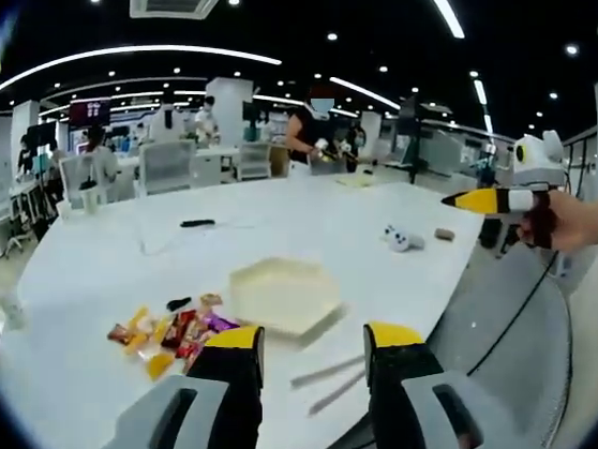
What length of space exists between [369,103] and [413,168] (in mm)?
4037

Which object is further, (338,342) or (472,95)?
(472,95)

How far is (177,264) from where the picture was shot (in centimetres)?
48.5

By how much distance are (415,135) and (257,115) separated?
3100 millimetres

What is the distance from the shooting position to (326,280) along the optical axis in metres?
0.45

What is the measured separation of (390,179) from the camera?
5.941 ft

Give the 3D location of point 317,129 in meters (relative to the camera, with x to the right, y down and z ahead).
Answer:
(0.138, -0.728, 1.631)

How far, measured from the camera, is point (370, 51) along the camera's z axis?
304.2cm

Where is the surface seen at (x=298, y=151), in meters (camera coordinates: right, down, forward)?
(-0.007, -0.560, 1.694)

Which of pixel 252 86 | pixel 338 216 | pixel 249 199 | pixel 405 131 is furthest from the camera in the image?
pixel 252 86

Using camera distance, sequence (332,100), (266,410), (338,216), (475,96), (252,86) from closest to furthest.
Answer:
(266,410) → (338,216) → (332,100) → (475,96) → (252,86)

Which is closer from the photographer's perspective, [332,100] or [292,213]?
[292,213]

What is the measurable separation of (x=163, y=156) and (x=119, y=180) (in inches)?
34.04

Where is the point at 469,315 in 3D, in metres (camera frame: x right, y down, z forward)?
(0.297, 0.163, 0.292)

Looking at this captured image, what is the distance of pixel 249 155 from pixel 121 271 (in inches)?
115.00

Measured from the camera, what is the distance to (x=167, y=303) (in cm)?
34.9

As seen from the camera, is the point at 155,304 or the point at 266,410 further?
the point at 155,304

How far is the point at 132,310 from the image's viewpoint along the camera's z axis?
32.1cm

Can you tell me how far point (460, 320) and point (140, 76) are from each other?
6100 mm

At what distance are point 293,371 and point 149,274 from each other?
0.38 m

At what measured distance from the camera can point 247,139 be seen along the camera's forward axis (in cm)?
379.4

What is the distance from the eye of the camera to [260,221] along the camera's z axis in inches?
30.34

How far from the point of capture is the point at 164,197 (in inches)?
37.41
